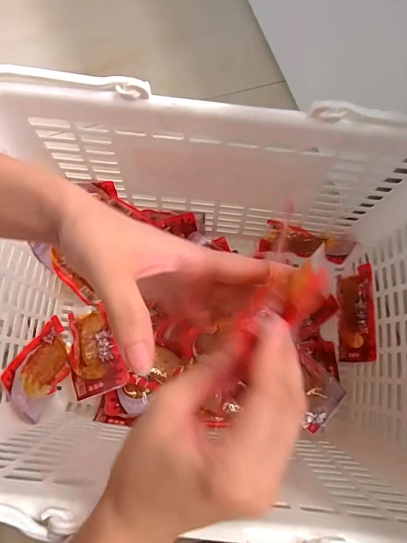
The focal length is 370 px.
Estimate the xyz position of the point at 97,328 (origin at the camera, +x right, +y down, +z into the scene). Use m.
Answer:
(-0.126, 0.068, 0.443)

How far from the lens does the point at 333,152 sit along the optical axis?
325 millimetres

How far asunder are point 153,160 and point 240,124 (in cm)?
9.8

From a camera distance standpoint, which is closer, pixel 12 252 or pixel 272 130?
pixel 272 130

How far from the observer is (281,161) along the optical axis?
13.67 inches

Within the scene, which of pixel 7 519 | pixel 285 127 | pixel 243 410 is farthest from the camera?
pixel 285 127

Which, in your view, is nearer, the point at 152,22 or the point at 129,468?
the point at 129,468

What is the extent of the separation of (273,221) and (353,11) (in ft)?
3.97

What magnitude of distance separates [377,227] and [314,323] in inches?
5.32

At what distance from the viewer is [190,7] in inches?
24.21

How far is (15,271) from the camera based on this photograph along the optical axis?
367 millimetres

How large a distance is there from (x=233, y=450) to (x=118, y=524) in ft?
0.24

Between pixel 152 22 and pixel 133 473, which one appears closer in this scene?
pixel 133 473

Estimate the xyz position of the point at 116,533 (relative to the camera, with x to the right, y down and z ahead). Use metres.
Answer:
(-0.043, 0.128, 0.183)

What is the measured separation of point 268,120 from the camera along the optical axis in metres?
0.30

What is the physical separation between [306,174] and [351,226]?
0.11 metres

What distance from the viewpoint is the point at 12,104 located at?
1.028 ft

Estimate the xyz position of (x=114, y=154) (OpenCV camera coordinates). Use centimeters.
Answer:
(-8.7, -11.3, 36.2)

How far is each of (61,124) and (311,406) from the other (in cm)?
39.5

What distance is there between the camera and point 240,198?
0.41m

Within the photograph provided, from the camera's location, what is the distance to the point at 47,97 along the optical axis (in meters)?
0.31

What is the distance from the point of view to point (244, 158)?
349 millimetres

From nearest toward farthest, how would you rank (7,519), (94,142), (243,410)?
(243,410)
(7,519)
(94,142)
